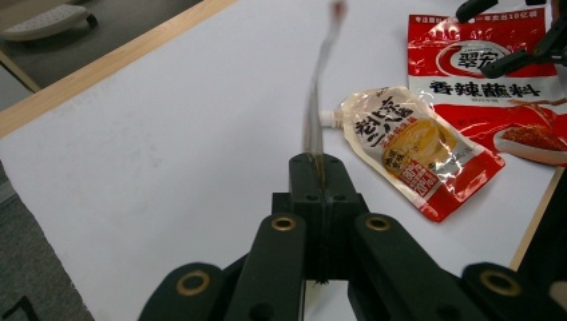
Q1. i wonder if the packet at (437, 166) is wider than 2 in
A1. Yes

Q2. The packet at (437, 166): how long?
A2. 6.1 in

